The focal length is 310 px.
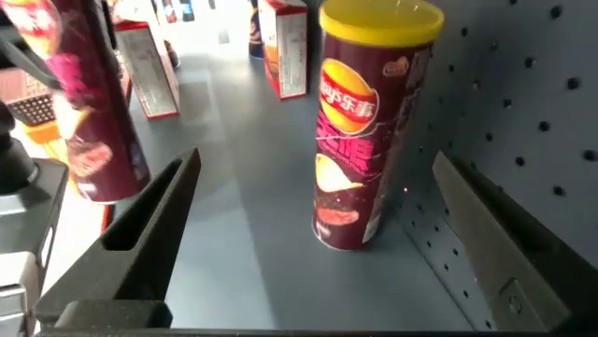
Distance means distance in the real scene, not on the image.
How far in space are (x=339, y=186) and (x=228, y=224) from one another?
0.481ft

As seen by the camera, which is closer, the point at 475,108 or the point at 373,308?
the point at 475,108

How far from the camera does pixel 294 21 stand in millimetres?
421

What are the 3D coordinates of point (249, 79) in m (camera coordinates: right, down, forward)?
(-0.086, -0.161, 0.551)

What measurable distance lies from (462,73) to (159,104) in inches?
15.79

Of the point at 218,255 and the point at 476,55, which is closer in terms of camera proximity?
the point at 476,55

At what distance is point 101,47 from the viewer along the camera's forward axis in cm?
22.0

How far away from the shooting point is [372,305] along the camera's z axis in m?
0.27

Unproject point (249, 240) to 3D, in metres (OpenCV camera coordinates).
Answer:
(-0.050, 0.074, 0.318)

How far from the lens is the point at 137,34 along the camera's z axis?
1.243 ft

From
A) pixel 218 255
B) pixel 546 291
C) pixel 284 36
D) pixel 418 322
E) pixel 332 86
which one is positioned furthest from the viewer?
pixel 284 36

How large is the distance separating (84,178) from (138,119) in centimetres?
22.9

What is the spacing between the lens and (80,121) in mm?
238

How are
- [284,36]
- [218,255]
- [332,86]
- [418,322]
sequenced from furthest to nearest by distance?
[284,36] > [218,255] > [418,322] > [332,86]

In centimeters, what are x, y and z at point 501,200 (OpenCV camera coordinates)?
(6.2, 1.0, 9.2)

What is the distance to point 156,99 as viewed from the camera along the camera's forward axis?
0.45 m

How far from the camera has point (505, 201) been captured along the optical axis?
92mm

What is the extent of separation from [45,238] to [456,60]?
0.57 metres

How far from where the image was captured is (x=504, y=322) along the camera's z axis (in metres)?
0.08

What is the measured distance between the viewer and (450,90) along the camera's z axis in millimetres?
222

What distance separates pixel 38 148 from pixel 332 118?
72.9cm

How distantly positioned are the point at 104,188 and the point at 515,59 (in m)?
0.33
